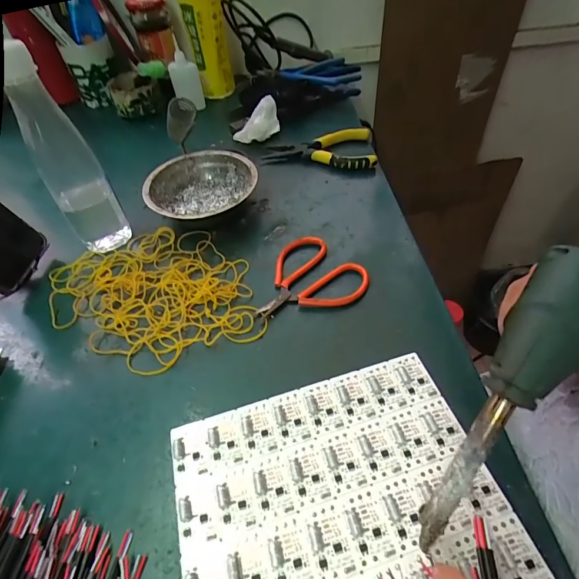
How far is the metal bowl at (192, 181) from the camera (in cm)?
43.0
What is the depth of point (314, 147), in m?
0.46
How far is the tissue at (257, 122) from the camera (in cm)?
50.7
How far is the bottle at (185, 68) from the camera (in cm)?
56.4
